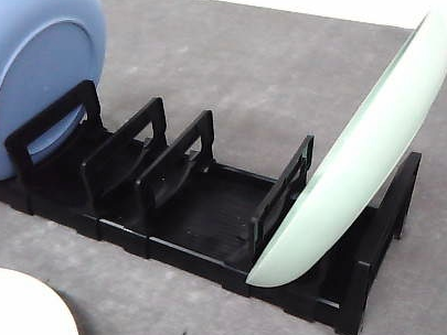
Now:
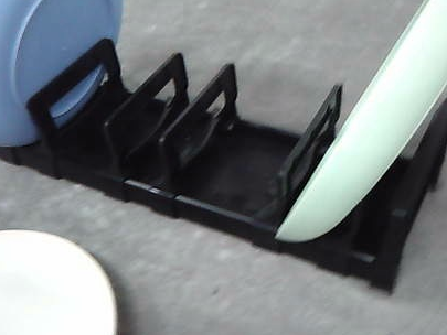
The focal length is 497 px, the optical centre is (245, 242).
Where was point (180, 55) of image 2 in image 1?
[159, 100]
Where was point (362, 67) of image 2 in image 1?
[334, 117]
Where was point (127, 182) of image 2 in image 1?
[101, 221]
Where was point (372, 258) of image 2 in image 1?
[338, 305]
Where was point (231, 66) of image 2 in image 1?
[208, 112]
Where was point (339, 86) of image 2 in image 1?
[311, 137]
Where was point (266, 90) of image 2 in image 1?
[241, 135]
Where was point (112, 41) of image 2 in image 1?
[93, 82]
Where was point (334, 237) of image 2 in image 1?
[303, 283]
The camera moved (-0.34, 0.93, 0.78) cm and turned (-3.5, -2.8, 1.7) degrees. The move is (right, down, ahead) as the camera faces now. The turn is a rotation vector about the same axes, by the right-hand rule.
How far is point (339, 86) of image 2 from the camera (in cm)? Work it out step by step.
Match in image 1: (311, 137)
Lens distortion: small
With the camera's turn undone = (311, 137) rotated by (3.5, 2.8, -1.7) degrees = (333, 102)
Shift in y = 102 − 86 = 16 px
Pixels from centre = 102 − 242 = -140 px
Depth = (focal length × move down − pixels from centre × move ahead) ÷ shift = (497 × 0.93 − (-140) × 0.78) ÷ 16 = (462.21 − (-109.2)) ÷ 16 = 571.41 ÷ 16 = 35.7 cm
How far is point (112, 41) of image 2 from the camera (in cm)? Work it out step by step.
Match in image 1: (93, 82)
Lens distortion: small
With the camera's turn undone = (93, 82) rotated by (3.5, 2.8, -1.7) degrees = (111, 55)
Shift in y = 55 − 41 = 14 px
Pixels from centre = 55 − 242 = -187 px
Depth = (focal length × move down − pixels from centre × move ahead) ÷ shift = (497 × 0.93 − (-187) × 0.78) ÷ 14 = (462.21 − (-145.86)) ÷ 14 = 608.07 ÷ 14 = 43.4 cm
